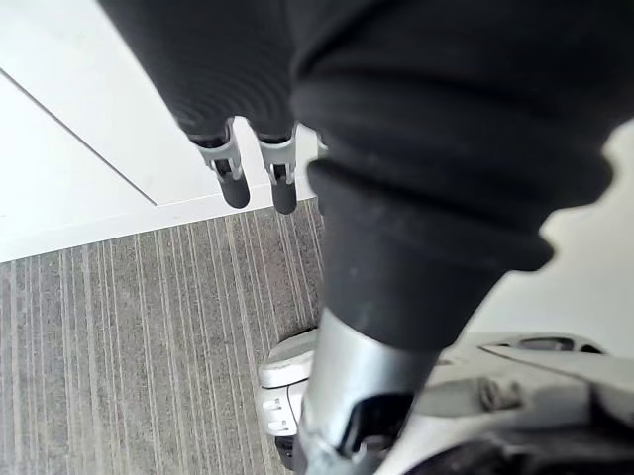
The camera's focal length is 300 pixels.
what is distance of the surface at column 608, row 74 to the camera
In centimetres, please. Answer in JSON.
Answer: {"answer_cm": 4.8}
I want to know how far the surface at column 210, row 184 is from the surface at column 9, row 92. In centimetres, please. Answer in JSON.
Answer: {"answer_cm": 28.0}
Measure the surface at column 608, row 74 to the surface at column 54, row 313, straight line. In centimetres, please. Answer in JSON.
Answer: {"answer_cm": 87.8}
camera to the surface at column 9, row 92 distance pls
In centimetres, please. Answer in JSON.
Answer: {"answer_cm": 30.6}
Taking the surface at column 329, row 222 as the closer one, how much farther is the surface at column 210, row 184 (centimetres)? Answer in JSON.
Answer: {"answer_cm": 49.0}
